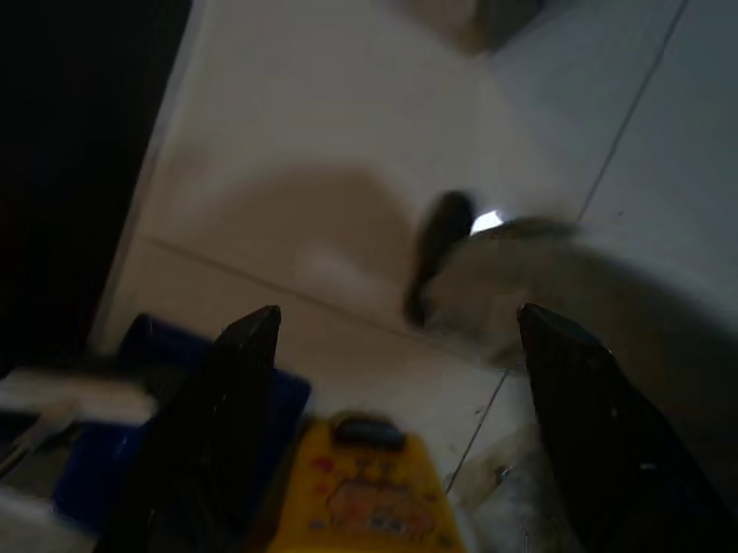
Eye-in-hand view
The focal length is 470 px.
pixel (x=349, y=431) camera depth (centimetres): 63.3
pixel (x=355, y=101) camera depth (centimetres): 57.9
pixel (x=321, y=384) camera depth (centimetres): 65.6
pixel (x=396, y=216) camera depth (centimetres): 60.8
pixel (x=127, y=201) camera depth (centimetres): 57.7
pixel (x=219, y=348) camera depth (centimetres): 9.0
